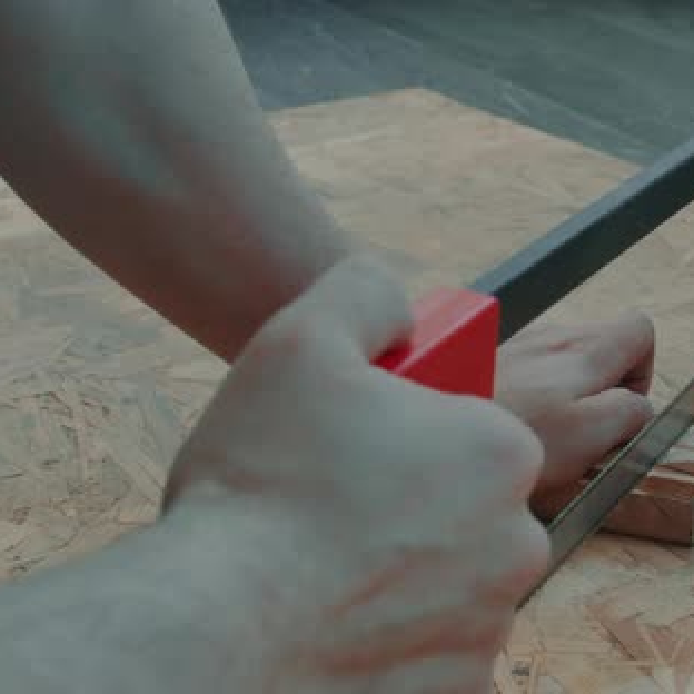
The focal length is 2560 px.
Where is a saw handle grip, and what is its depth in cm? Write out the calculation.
Position in the image: (450, 343)
Edge pixels: (403, 377), (499, 305)
Span in pixels = sqrt((499 - 403)**2 + (377 - 305)**2) = 120 px
Physical span ~ 4.2 cm
Depth = focal length * physical span / span in pixels = 2560 * 4.2 / 120 = 89.6 cm
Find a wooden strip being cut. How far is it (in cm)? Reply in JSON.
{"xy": [679, 486], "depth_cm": 121.7}
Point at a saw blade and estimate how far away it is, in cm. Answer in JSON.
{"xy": [632, 463], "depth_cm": 123.3}
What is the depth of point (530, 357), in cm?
128.6
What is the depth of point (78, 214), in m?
1.064
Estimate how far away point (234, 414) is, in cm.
82.1
